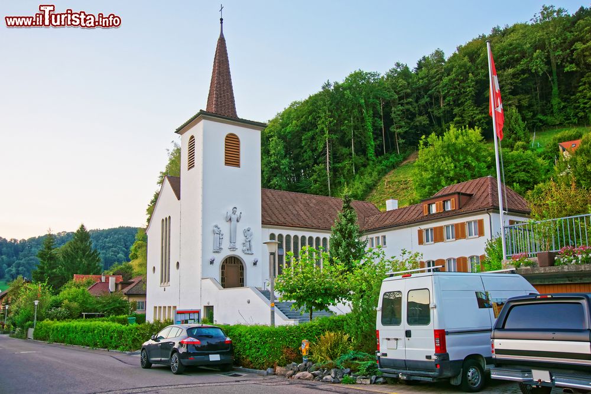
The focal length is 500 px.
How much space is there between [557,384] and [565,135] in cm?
5822

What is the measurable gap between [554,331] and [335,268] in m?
11.2

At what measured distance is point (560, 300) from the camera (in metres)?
7.58

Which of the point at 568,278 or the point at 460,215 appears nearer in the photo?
the point at 568,278

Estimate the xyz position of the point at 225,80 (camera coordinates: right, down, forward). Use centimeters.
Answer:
(-464, -772, 3331)

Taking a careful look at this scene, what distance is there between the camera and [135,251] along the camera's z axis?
67.8m

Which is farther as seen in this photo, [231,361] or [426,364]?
[231,361]

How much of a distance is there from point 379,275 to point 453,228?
64.7 ft

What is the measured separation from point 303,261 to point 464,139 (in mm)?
37234

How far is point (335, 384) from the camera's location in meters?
12.4

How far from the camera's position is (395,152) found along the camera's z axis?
252 feet

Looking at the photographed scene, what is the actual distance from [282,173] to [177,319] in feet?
141

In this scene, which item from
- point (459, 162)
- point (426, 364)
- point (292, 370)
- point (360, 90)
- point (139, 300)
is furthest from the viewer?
point (360, 90)

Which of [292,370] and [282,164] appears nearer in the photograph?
[292,370]

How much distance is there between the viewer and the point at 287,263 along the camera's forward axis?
3394 centimetres

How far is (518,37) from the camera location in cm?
7544

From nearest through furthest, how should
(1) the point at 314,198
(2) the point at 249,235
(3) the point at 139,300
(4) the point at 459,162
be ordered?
(2) the point at 249,235
(1) the point at 314,198
(4) the point at 459,162
(3) the point at 139,300

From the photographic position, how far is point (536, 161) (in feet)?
165

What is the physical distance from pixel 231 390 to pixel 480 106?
69.2 m

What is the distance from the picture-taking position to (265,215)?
33.7 m

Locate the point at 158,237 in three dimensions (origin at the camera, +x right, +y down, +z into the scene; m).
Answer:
(-9.59, 2.85, 35.09)

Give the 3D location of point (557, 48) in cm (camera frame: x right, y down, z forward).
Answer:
(3752, -2132, 7194)

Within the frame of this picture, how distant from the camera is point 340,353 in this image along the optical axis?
14.3 meters
